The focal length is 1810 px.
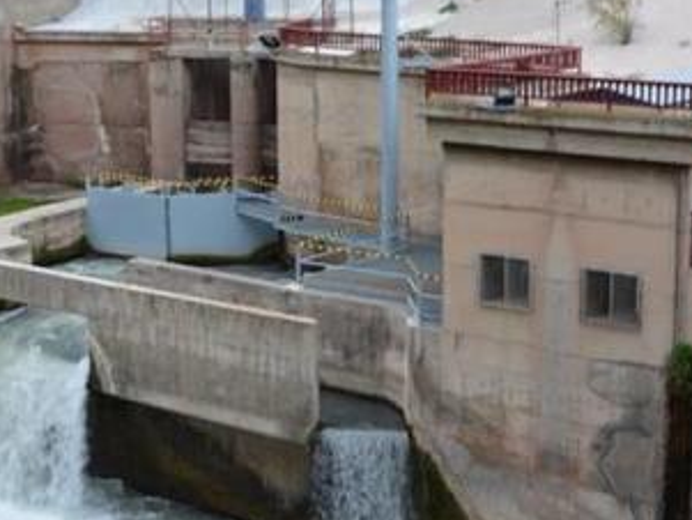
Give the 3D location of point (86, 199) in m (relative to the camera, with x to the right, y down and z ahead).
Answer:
(-4.77, -1.12, 32.98)

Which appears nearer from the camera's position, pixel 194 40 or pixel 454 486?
pixel 454 486

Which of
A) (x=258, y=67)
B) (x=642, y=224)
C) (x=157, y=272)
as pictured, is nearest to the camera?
(x=642, y=224)

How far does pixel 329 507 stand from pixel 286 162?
8573 millimetres

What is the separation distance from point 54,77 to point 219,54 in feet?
14.9

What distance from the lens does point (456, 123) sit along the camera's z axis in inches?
917

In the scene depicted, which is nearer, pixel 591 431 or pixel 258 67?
pixel 591 431

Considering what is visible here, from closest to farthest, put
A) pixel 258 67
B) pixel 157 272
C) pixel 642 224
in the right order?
pixel 642 224 → pixel 157 272 → pixel 258 67

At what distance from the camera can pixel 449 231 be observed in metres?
23.8

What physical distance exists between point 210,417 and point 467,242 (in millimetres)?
5027

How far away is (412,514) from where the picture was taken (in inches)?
958

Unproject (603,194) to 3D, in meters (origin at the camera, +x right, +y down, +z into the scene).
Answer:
(3.11, -0.80, 22.40)

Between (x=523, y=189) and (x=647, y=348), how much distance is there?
8.30 ft

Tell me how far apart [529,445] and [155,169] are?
14.6m

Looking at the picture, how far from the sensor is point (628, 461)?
22.4 meters

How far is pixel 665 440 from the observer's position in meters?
22.0

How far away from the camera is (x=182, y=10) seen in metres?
39.7

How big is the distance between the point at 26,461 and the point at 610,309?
962cm

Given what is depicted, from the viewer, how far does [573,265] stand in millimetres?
22721

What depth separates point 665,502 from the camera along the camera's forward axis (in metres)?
22.1

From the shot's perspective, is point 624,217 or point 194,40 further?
point 194,40

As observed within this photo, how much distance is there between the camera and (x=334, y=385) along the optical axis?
25.8 m

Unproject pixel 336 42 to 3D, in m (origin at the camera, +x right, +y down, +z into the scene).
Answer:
(-0.16, -3.67, 30.62)
